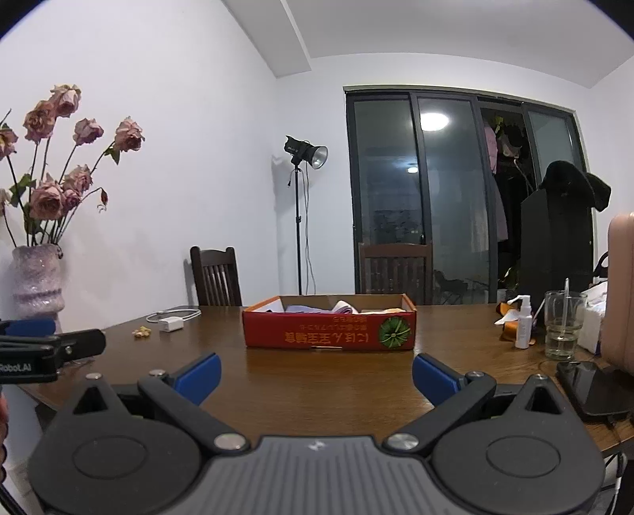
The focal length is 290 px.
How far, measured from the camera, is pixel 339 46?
1884 millimetres

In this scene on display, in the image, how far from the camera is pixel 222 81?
1272 millimetres

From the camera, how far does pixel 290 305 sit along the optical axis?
2.503 ft

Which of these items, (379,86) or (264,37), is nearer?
(264,37)

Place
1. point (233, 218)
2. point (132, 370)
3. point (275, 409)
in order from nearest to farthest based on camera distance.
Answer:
point (275, 409) → point (132, 370) → point (233, 218)

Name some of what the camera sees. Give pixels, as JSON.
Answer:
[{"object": "pinkish roll", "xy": [344, 307]}]

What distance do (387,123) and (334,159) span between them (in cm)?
57.9

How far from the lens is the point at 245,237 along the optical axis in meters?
1.730

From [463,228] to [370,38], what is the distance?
5.820 ft

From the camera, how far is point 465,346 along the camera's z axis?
48.8 centimetres

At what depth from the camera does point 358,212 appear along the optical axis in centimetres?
225.4

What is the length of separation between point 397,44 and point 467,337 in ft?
8.239

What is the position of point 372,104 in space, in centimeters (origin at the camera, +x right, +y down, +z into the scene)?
(46.1, -154.8, 213.8)

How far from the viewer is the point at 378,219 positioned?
226.4 cm

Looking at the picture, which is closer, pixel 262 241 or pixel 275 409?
pixel 275 409

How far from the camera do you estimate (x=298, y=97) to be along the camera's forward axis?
2.133 meters

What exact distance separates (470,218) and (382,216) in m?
0.734

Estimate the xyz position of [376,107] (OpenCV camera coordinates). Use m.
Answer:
(0.494, -1.523, 2.136)
